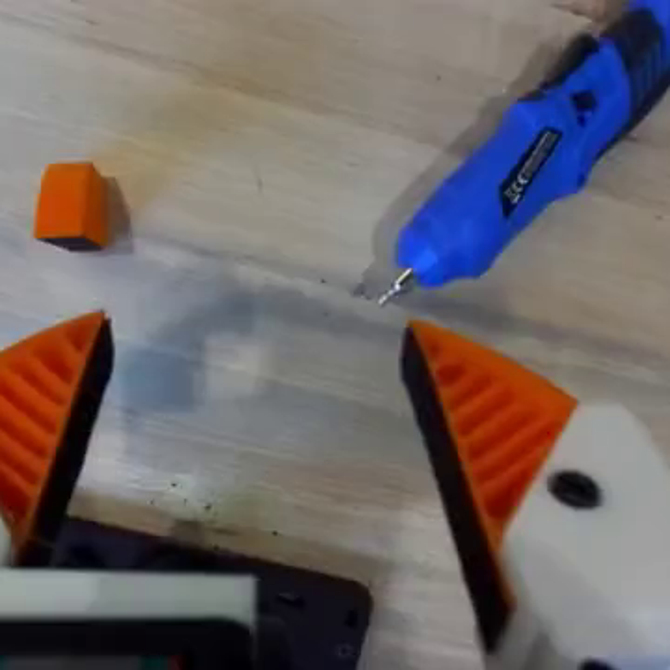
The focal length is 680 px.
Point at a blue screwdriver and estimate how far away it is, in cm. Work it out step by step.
Position in the image: (616, 67)
Opposite edges: (503, 119), (580, 189)
Size in pixels = √((580 − 503)² + (189 − 119)²) = 104 px
Actual size ≈ 5.3 cm
Distance from the camera = focal length × actual size ÷ size in pixels = 680 × 5.3 ÷ 104 = 34.7 cm
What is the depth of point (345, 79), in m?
0.367
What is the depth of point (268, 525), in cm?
37.2
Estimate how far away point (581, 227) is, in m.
0.379
